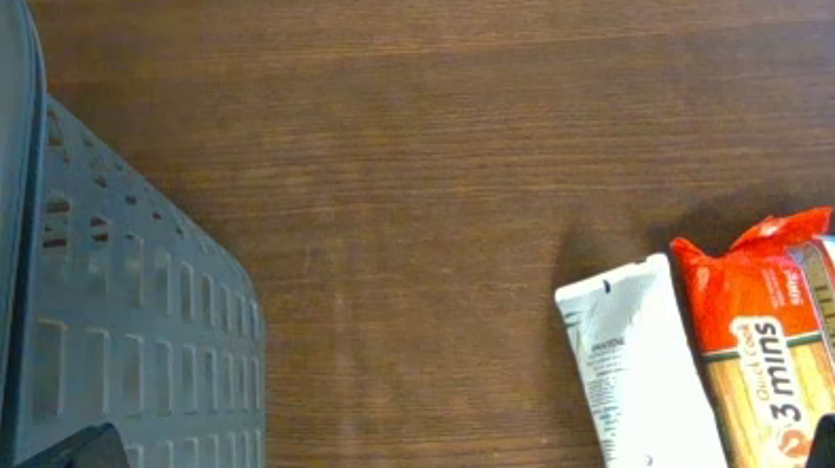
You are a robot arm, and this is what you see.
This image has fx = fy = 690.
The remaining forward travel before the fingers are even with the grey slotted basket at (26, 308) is 5.3 cm.
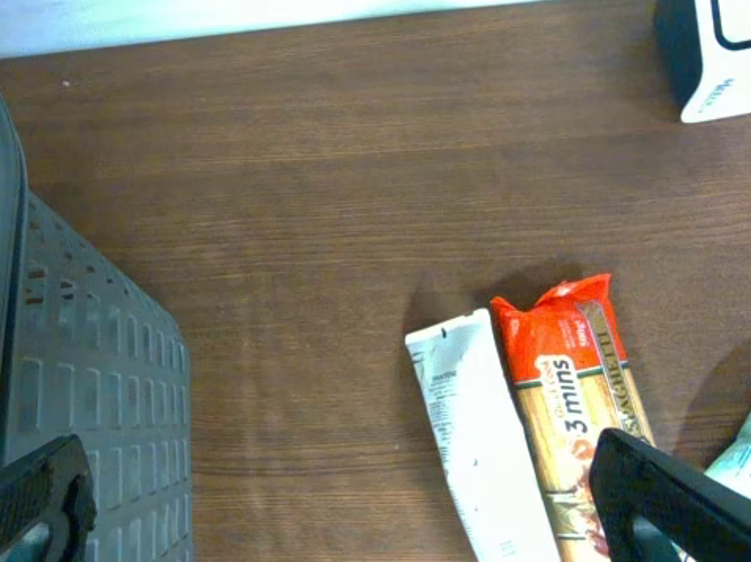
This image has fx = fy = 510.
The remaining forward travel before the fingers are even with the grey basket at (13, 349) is 5.3 cm.
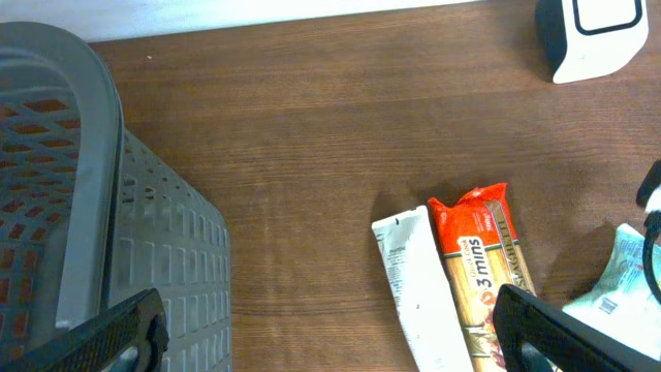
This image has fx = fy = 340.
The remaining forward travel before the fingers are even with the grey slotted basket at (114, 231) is 5.3 cm.
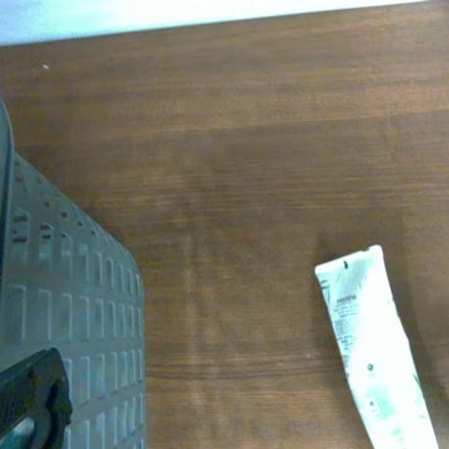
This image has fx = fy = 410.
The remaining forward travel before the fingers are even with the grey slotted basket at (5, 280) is 5.4 cm.
